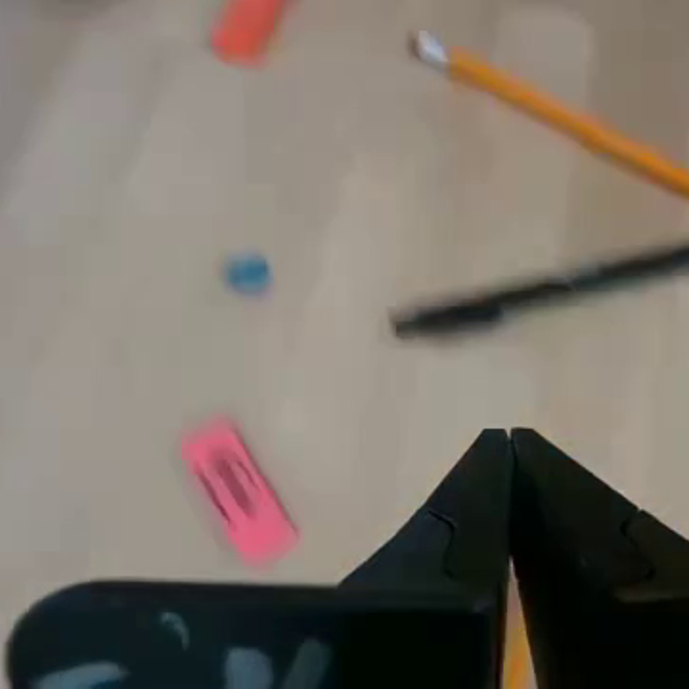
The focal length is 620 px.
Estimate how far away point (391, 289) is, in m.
0.24
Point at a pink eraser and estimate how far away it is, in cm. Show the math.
Location: (238, 492)
Endpoints: (201, 427), (275, 557)
Span in the image = sqrt((275 - 201)^2 + (557 - 427)^2) = 150 px
Real span ≈ 5.4 cm
Distance from the camera = focal length * real span / span in the image = 620 * 5.4 / 150 = 22.3 cm
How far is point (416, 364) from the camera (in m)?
0.23
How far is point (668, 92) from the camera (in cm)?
28.1
